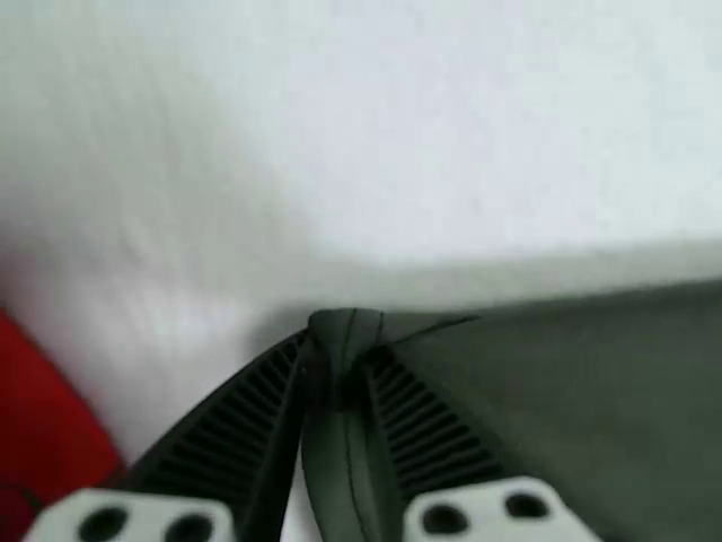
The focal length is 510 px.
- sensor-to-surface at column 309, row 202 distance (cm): 11.4
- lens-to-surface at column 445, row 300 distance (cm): 12.6
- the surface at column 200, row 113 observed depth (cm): 10.4
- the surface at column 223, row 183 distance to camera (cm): 11.2
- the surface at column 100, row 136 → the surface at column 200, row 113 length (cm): 2.2
